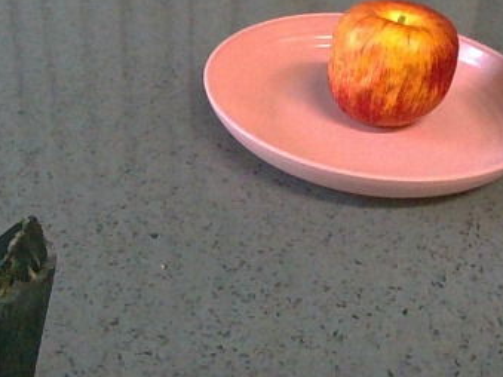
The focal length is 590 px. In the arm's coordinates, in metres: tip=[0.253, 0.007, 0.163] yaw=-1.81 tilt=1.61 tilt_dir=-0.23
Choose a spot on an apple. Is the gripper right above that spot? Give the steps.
Apple: at (393, 64)
Where the gripper would land: below the picture
Gap right in the picture: about 0.075 m
Gap up in the picture: about 0.194 m
Picture right, in the arm's axes = (cos(yaw), sin(yaw)) = (cos(-1.81), sin(-1.81)) = (-0.237, -0.972)
Picture up, in the arm's axes = (-sin(yaw), cos(yaw)) = (0.972, -0.237)
Move = gap right * picture right + gap up * picture up = 0.075 * (-0.237, -0.972) + 0.194 * (0.972, -0.237) = (0.171, -0.119) m
Target = tip + move = (0.253, 0.007) + (0.171, -0.119) = (0.424, -0.112) m
Length of the move = sqrt(0.171^2 + (-0.119)^2) = 0.208 m
Lined up (within 0.02 m)? 0.208 >= 0.02, so no
